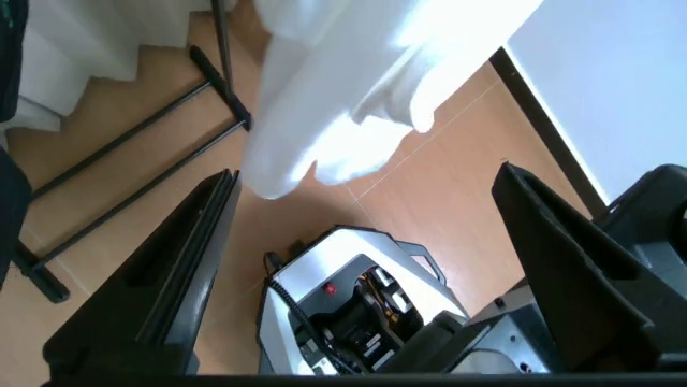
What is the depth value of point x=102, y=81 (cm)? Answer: I'd estimate 108.7 centimetres.
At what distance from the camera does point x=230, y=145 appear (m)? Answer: About 1.182 metres.
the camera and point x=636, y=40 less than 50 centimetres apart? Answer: no
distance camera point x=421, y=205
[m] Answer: The camera is 1.359 metres from point x=421, y=205.
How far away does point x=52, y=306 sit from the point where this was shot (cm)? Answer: 104.4 centimetres or so.
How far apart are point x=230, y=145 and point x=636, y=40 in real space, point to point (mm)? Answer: Close to 1296 millimetres.
